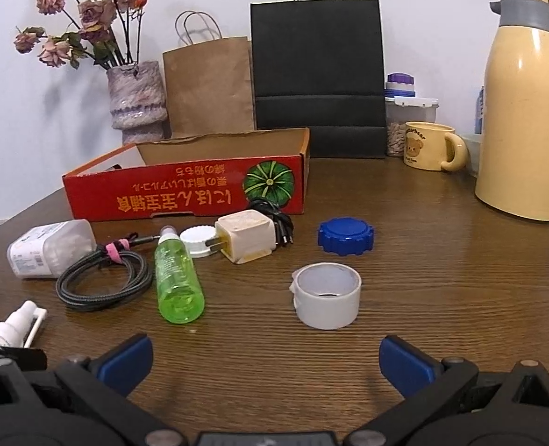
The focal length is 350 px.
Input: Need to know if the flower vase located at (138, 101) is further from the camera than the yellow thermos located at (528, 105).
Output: Yes
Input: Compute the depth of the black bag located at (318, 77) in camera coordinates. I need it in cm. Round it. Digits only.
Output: 62
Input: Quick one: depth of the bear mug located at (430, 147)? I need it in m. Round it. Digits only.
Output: 0.56
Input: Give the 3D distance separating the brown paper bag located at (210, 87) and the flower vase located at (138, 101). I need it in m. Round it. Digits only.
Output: 0.16
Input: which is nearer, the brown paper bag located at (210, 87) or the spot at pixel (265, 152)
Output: spot at pixel (265, 152)
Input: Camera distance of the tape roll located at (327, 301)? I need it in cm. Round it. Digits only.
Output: 21
